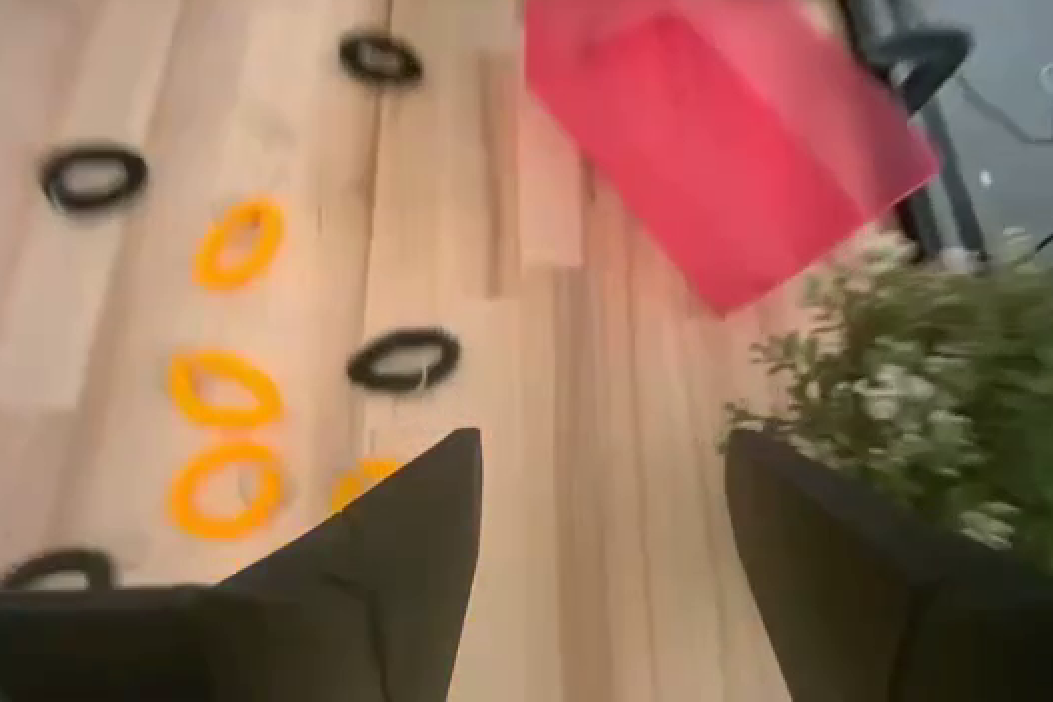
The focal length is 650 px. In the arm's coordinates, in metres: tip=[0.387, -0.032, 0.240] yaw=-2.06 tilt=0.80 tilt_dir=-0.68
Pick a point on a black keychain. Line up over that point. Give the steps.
Black keychain: at (72, 201)
Spot straight below the gripper: (473, 578)
Error right in the picture ≈ -0.239 m
Error up in the picture ≈ 0.197 m
Picture right, in the arm's axes = (cos(yaw), sin(yaw)) = (cos(-2.06), sin(-2.06)) = (-0.470, -0.883)
Picture up, in the arm's axes = (-sin(yaw), cos(yaw)) = (0.883, -0.470)
Move = error right × picture right + error up × picture up = -0.239 × (-0.470, -0.883) + 0.197 × (0.883, -0.470) = (0.286, 0.118) m
New position = tip + move = (0.387, -0.032) + (0.286, 0.118) = (0.673, 0.086) m
Length of the move = √(0.286² + 0.118²) = 0.309 m
Already lined up (within 0.02 m)? 0.309 ≥ 0.02, so no
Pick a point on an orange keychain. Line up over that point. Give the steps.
Orange keychain: at (256, 213)
Spot straight below the gripper: (473, 578)
Error right in the picture ≈ -0.142 m
Error up in the picture ≈ 0.204 m
Picture right, in the arm's axes = (cos(yaw), sin(yaw)) = (cos(-2.06), sin(-2.06)) = (-0.470, -0.883)
Picture up, in the arm's axes = (-sin(yaw), cos(yaw)) = (0.883, -0.470)
Move = error right × picture right + error up × picture up = -0.142 × (-0.470, -0.883) + 0.204 × (0.883, -0.470) = (0.247, 0.030) m
New position = tip + move = (0.387, -0.032) + (0.247, 0.030) = (0.634, -0.002) m
Length of the move = √(0.247² + 0.030²) = 0.249 m
Already lined up (within 0.02 m)? 0.249 ≥ 0.02, so no
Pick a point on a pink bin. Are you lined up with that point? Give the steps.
Pink bin: at (758, 151)
Spot straight below the gripper: (473, 578)
Error right in the picture ≈ 0.200 m
Error up in the picture ≈ 0.313 m
Picture right, in the arm's axes = (cos(yaw), sin(yaw)) = (cos(-2.06), sin(-2.06)) = (-0.470, -0.883)
Picture up, in the arm's axes = (-sin(yaw), cos(yaw)) = (0.883, -0.470)
Move = error right × picture right + error up × picture up = 0.200 × (-0.470, -0.883) + 0.313 × (0.883, -0.470) = (0.182, -0.324) m
New position = tip + move = (0.387, -0.032) + (0.182, -0.324) = (0.569, -0.356) m
Length of the move = √(0.182² + (-0.324)²) = 0.372 m
Lined up (within 0.02 m)? 0.372 ≥ 0.02, so no
